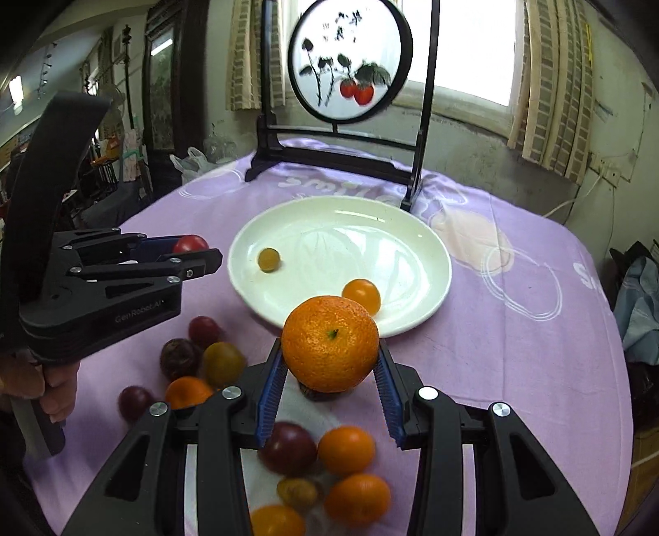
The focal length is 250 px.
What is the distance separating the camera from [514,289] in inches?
11.01

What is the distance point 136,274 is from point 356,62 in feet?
1.48

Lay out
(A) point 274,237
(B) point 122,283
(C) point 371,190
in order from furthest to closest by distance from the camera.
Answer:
(C) point 371,190 > (A) point 274,237 > (B) point 122,283

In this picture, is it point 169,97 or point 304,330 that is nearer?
point 304,330

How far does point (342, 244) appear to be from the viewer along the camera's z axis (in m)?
0.33

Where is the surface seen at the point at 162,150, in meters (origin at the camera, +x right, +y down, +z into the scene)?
(-1.135, -0.877, 1.260)

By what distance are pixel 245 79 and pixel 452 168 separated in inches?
38.57

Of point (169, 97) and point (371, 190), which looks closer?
point (371, 190)

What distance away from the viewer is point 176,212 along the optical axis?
0.40 m

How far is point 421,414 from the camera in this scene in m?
0.07

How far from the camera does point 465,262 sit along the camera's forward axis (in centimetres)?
32.2

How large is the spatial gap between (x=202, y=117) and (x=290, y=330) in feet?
5.67

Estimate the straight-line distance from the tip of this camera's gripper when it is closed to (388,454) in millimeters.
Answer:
110

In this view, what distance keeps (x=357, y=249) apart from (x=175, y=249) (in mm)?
226

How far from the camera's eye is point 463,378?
20.3cm

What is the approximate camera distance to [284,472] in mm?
131

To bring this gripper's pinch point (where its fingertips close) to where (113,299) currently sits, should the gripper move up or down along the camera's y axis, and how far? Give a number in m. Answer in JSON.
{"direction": "up", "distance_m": 0.029}

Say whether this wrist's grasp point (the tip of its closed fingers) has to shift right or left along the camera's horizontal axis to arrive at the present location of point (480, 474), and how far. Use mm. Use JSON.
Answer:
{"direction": "right", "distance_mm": 44}

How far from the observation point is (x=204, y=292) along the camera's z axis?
27.1cm

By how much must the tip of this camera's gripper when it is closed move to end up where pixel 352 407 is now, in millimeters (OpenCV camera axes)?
(17, 66, 59)

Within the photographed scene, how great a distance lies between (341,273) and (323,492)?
22.8 centimetres

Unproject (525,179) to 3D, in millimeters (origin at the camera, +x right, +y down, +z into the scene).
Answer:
(800, -415, 756)

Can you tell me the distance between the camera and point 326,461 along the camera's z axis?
0.14 metres

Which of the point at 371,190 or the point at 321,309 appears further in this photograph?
the point at 371,190

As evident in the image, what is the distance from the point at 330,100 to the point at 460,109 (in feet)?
2.27

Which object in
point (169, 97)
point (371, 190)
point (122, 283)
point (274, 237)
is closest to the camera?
point (122, 283)

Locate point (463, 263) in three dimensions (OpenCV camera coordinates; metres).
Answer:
(0.185, -0.024, 0.320)
